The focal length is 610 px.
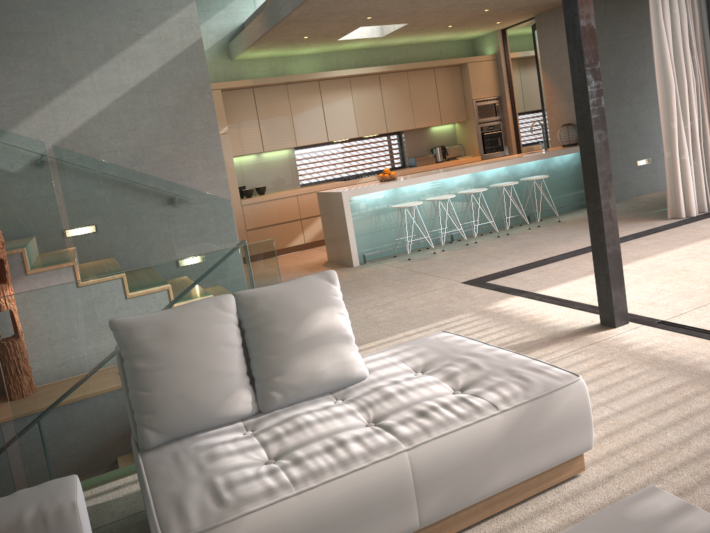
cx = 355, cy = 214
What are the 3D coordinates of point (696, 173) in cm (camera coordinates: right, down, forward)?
(394, -47, 706)

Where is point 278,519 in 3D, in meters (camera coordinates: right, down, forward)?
(-0.23, 0.90, 1.80)

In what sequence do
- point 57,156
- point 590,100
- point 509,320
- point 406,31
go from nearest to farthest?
point 590,100 → point 509,320 → point 57,156 → point 406,31

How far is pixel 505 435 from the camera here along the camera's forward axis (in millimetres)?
2146

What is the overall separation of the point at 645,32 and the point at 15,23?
828 centimetres

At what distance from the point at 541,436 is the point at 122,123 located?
17.1 feet

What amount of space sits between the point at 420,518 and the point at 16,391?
1.89 metres

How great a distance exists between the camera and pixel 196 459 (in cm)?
212

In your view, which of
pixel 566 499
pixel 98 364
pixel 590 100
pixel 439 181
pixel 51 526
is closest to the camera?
pixel 51 526

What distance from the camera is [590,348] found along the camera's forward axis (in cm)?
362

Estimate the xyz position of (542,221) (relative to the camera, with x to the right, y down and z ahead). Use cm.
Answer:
(254, 9, 828)

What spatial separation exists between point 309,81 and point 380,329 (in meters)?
5.59

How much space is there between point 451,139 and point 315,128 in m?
2.76

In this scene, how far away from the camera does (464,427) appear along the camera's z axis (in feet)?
6.86

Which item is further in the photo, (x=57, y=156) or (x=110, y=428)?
(x=57, y=156)

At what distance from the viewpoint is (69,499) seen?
1.65m

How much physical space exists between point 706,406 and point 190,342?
226 centimetres

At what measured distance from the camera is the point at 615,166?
352 inches

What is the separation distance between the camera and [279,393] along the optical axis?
2.46m

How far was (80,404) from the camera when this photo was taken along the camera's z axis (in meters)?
2.85

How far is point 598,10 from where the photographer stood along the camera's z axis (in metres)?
8.71

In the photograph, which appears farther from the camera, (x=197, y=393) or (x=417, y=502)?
(x=197, y=393)

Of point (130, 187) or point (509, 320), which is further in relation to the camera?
point (130, 187)
